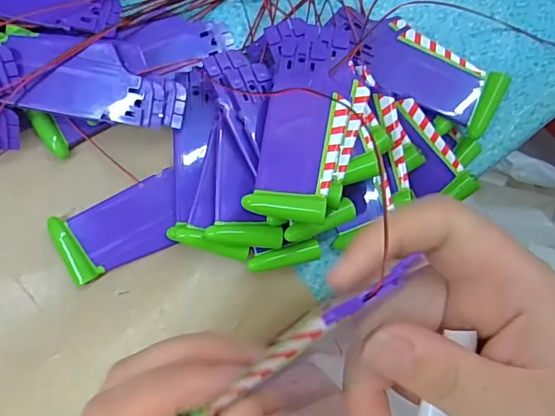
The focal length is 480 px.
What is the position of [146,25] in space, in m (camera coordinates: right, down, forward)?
(-0.069, -0.096, 0.250)

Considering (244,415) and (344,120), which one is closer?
(244,415)

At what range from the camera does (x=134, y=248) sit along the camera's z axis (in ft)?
0.841

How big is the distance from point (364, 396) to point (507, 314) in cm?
5.3

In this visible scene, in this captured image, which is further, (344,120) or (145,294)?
(145,294)

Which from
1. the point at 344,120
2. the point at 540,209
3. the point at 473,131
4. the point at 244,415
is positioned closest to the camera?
the point at 244,415

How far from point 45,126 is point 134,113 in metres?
0.052

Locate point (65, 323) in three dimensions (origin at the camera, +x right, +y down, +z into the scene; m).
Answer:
(-0.114, 0.062, 0.258)

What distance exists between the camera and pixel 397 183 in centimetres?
25.0

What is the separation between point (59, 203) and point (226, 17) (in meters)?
0.136

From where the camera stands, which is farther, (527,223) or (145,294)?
(527,223)

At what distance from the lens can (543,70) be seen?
0.909ft

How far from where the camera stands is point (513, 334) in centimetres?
15.2

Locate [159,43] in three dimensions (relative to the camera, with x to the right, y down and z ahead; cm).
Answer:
(-6.2, -8.6, 25.1)

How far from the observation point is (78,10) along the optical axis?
0.239m

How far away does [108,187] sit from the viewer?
10.09 inches

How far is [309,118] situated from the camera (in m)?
0.227

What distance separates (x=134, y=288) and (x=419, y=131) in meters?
0.175

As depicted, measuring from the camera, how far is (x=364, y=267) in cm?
14.1

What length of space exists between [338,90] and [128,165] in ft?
0.388

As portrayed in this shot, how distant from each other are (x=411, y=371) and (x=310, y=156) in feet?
0.358

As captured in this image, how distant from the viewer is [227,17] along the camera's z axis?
0.264 metres

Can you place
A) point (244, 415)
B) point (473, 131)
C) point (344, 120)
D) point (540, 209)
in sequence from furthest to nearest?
point (540, 209) > point (473, 131) > point (344, 120) > point (244, 415)
